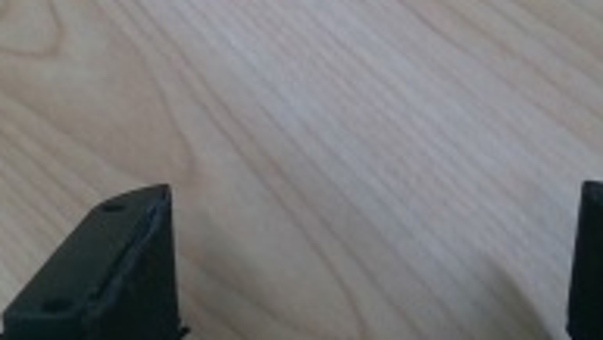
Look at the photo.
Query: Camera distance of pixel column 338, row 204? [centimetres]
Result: Estimated at 11.8 cm.
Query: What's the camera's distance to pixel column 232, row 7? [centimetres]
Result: 13.4 cm or so.
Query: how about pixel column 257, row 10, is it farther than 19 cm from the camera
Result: no
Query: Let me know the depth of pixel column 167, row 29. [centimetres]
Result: 13.1 cm or so.
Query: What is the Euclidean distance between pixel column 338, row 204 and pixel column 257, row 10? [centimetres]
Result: I'd say 4.3 cm.
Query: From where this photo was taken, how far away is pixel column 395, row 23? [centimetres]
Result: I'd estimate 13.4 cm.
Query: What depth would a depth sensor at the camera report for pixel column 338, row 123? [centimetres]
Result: I'd say 12.4 cm.
